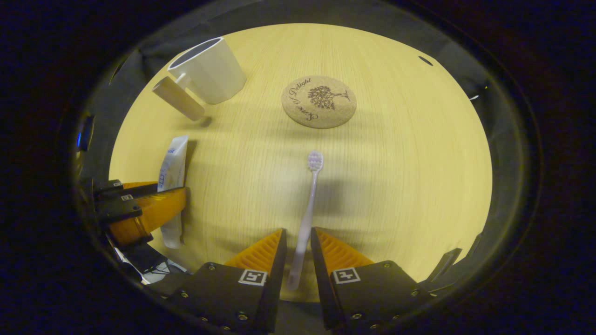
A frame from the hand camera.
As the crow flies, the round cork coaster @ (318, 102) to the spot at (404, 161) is 13.5 centimeters.
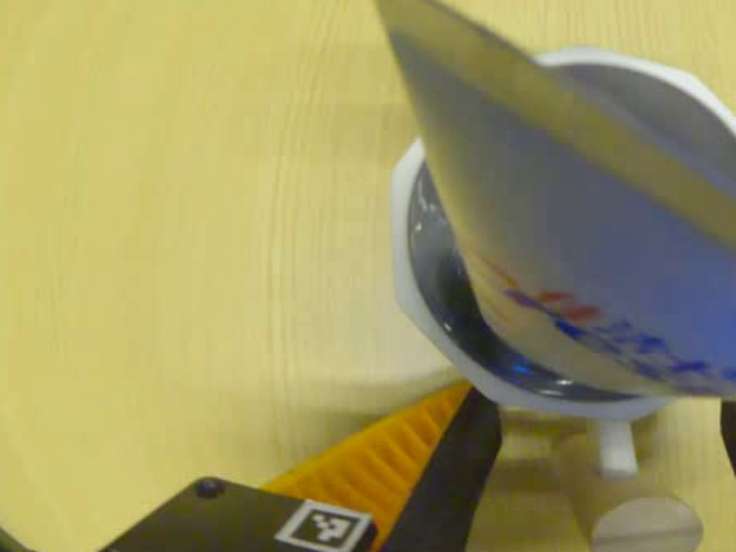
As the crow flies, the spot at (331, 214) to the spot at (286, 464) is 12.7 centimeters.
